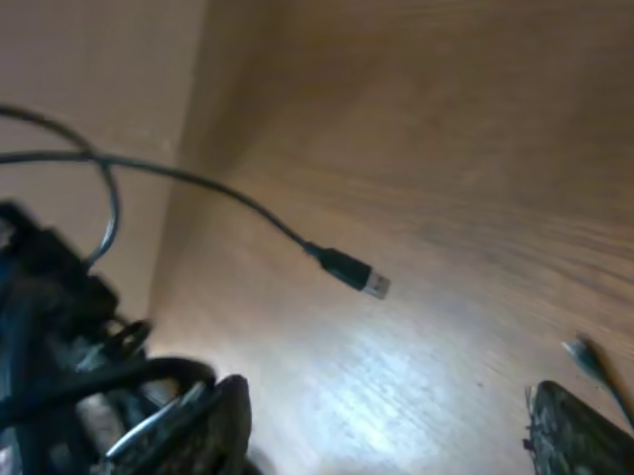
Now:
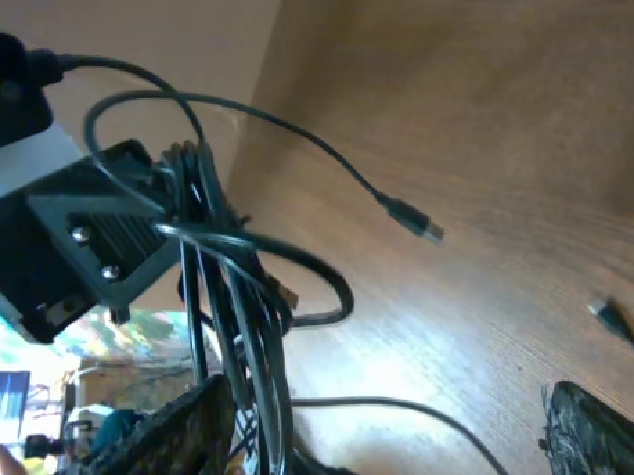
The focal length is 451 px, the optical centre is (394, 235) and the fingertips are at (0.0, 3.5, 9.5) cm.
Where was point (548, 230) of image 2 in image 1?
[494, 236]
